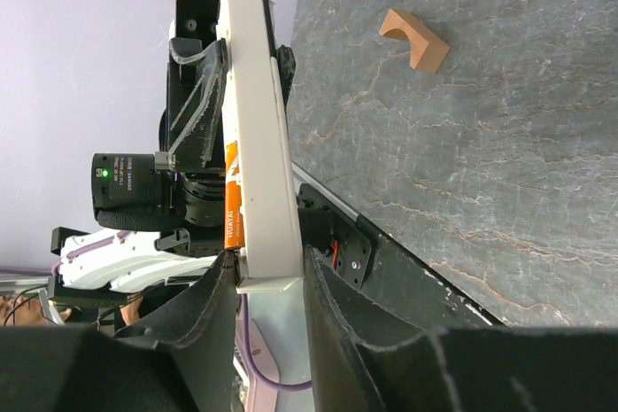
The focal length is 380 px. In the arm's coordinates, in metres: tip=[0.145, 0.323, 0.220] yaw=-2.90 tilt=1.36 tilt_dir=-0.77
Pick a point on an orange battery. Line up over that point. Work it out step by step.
Orange battery: at (234, 209)
Going straight down, the gripper lands at: (602, 250)
Gap right in the image ~ -0.004 m
Gap up in the image ~ 0.017 m
Image right, in the arm's axes = (cos(yaw), sin(yaw)) = (cos(-2.90), sin(-2.90)) = (-0.971, -0.239)
Image up, in the arm's axes = (-sin(yaw), cos(yaw)) = (0.239, -0.971)
Move = gap right * image right + gap up * image up = -0.004 * (-0.971, -0.239) + 0.017 * (0.239, -0.971) = (0.008, -0.016) m
New position = tip + move = (0.145, 0.323) + (0.008, -0.016) = (0.153, 0.307) m
Length of the move = sqrt(0.008**2 + (-0.016)**2) = 0.018 m
Lined up before the move (within 0.02 m)? 0.018 < 0.02, so yes
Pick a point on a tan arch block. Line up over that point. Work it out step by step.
Tan arch block: at (415, 37)
Going straight down, the gripper lands at: (602, 250)
Gap right in the image ~ -0.111 m
Gap up in the image ~ 0.185 m
Image right, in the arm's axes = (cos(yaw), sin(yaw)) = (cos(-2.90), sin(-2.90)) = (-0.971, -0.239)
Image up, in the arm's axes = (-sin(yaw), cos(yaw)) = (0.239, -0.971)
Move = gap right * image right + gap up * image up = -0.111 * (-0.971, -0.239) + 0.185 * (0.239, -0.971) = (0.152, -0.153) m
New position = tip + move = (0.145, 0.323) + (0.152, -0.153) = (0.297, 0.170) m
Length of the move = sqrt(0.152**2 + (-0.153)**2) = 0.216 m
Lined up before the move (within 0.02 m)? 0.216 >= 0.02, so no
